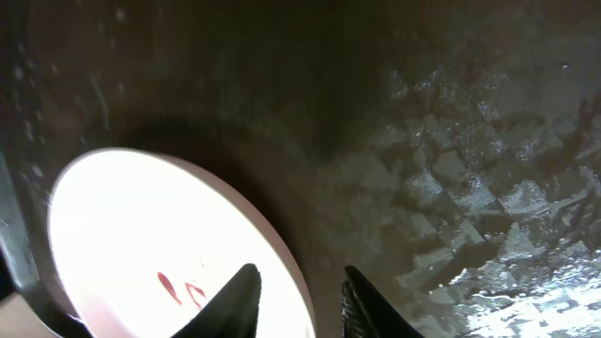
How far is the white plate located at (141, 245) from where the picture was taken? 0.203 m
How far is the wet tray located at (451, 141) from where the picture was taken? 0.111 m
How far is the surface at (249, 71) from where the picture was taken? 0.133 m
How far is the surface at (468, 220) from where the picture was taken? 0.117 m
